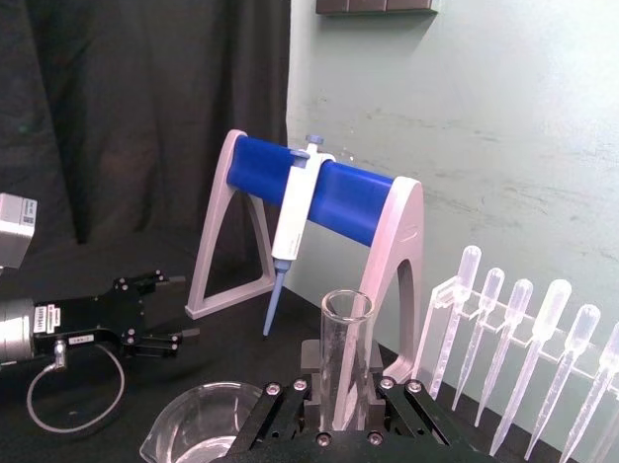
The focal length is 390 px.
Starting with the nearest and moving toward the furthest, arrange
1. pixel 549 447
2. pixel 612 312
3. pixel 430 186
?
pixel 549 447
pixel 612 312
pixel 430 186

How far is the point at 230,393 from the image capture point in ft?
1.051

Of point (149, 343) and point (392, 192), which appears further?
point (149, 343)

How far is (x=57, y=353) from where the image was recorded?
1.179ft

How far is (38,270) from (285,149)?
0.510 meters

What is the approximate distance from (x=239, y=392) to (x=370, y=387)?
21.0cm

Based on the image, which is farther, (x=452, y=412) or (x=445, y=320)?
(x=452, y=412)

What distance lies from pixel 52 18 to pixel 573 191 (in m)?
0.876

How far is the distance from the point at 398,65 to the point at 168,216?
1.921 feet

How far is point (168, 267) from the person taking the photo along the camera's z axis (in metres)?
0.718

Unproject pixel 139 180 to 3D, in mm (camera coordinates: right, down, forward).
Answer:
(-354, -108, 812)

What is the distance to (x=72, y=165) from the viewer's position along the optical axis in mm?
718

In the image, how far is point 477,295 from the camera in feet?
1.144

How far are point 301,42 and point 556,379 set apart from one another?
0.831 metres

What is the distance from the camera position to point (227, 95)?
2.726ft

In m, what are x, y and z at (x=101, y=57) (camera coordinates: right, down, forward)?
(-0.372, -0.311, 0.689)

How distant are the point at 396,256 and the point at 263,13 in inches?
24.55

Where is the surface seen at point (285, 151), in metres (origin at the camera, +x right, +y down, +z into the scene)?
(-0.029, -0.096, 0.465)

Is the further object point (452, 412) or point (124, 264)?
point (124, 264)

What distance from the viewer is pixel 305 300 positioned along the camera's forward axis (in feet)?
2.168

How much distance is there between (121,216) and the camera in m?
0.814

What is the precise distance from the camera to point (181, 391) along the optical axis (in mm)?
461

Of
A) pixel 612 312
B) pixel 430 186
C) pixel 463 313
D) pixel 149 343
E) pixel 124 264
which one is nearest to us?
pixel 463 313
